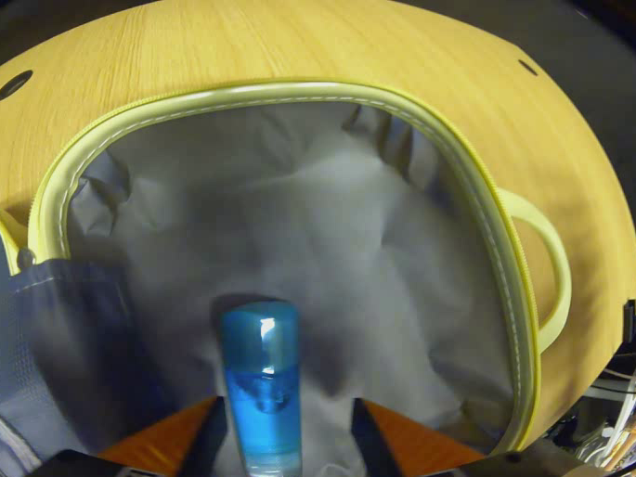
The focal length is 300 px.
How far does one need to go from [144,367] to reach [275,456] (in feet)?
0.309

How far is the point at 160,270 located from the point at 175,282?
0.47 inches

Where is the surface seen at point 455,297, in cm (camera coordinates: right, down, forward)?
(8.7, 3.9, 17.0)

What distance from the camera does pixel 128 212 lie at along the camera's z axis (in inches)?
5.78

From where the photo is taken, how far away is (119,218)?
0.144 m

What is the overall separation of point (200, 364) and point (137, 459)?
0.284 feet

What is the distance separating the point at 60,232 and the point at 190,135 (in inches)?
3.57

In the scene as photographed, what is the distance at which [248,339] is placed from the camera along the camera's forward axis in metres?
0.127

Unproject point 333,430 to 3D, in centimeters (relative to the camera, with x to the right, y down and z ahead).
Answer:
(1.4, 13.8, 15.4)

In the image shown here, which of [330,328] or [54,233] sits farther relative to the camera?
[330,328]

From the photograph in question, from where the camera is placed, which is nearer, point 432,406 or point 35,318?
point 35,318

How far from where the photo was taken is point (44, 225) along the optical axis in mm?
96

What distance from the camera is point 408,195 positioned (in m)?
0.184

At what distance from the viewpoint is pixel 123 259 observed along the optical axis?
0.143 m

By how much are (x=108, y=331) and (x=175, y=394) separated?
5.8cm

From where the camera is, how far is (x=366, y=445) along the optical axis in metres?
0.103

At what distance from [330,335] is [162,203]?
13.3 centimetres

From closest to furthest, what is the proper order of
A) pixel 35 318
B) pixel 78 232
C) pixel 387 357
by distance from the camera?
pixel 35 318
pixel 78 232
pixel 387 357

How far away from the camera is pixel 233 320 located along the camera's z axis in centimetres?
13.1

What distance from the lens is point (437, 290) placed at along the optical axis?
0.572ft

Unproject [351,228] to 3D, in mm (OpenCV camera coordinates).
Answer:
(20, -7, 180)

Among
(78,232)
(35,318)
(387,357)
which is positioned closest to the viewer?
(35,318)

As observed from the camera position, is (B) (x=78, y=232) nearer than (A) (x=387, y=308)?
Yes
